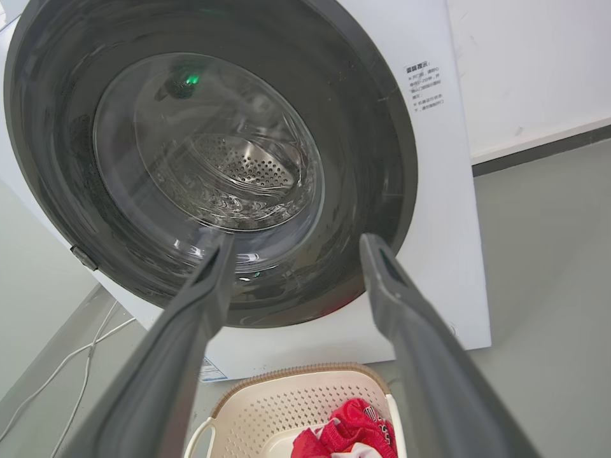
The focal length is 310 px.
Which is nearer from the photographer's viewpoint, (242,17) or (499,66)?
(242,17)

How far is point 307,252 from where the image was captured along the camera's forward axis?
0.435 meters

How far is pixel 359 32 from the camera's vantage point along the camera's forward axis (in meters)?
0.250

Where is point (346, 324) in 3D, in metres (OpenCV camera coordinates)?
(0.071, 0.168, 0.554)

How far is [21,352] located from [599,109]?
1997 millimetres

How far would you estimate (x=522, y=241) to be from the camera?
0.739m

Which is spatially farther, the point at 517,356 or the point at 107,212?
the point at 517,356

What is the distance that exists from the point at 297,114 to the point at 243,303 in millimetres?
301

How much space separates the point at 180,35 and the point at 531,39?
0.865 m

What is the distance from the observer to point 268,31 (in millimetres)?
264

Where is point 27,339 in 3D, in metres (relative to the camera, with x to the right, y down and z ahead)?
(-1.021, 0.407, 1.085)

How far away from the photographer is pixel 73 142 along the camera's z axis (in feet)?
1.196

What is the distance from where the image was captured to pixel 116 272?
478mm

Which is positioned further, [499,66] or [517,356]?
[499,66]

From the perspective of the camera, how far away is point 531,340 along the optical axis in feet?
1.850

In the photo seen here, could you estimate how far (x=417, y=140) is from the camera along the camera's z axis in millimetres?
344

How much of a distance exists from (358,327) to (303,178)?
290 mm

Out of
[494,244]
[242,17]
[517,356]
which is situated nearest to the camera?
[242,17]

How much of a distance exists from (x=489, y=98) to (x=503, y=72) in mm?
70

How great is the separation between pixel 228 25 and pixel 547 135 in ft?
3.242

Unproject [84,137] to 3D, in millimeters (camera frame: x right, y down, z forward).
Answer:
(-270, -112, 367)

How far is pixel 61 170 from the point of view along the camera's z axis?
0.377 metres

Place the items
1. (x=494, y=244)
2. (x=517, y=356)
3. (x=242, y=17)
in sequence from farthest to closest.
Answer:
(x=494, y=244) > (x=517, y=356) > (x=242, y=17)
